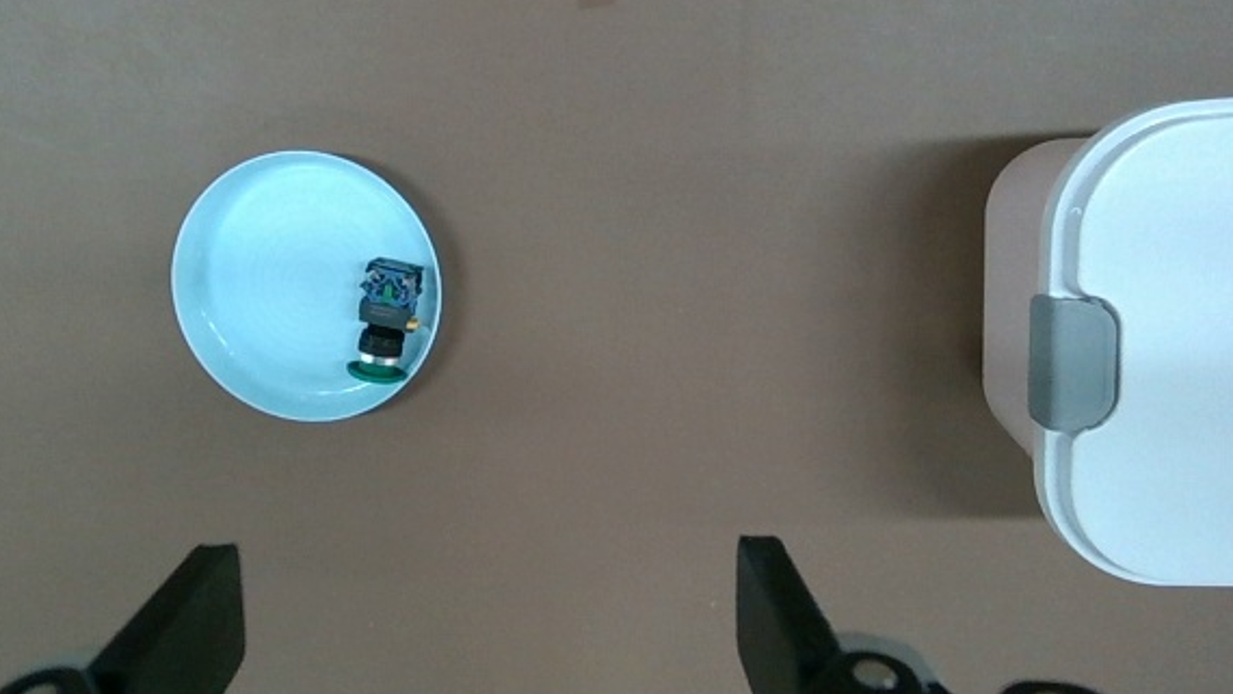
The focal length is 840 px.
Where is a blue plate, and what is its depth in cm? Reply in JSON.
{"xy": [277, 238], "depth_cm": 57.2}
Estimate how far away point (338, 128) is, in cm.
56.0
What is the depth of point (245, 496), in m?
0.605
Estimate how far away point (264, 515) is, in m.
0.606
